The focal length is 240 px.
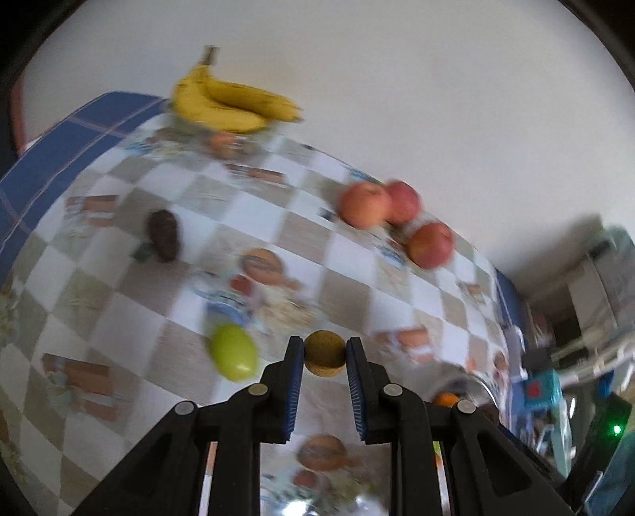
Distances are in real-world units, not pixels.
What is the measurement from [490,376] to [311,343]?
398 mm

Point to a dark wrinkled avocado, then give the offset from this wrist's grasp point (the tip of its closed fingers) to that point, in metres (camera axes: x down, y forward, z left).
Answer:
[163,235], offset (-0.077, 0.070, 0.155)

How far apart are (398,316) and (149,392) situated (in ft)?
0.963

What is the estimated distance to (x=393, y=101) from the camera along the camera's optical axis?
315mm

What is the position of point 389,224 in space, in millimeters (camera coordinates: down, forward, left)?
(-93, 402, -116)

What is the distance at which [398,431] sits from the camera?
56 millimetres

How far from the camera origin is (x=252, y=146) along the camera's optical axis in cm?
31.3

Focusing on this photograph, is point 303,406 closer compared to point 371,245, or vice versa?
point 303,406

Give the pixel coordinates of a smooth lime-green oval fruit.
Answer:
(234,357)

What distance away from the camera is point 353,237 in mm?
339

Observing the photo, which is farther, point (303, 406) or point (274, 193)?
point (274, 193)

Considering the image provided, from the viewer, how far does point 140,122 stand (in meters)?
0.278

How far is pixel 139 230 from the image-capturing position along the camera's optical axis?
0.213 meters

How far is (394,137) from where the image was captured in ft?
1.215

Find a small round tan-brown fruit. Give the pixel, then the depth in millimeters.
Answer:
(324, 353), 123 millimeters

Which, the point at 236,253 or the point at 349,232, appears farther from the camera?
the point at 349,232

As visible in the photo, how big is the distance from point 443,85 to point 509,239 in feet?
1.320

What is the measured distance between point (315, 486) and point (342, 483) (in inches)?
1.17

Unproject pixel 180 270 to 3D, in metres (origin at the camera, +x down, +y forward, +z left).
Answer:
(-0.009, 0.219, 0.143)

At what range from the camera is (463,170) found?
0.380m
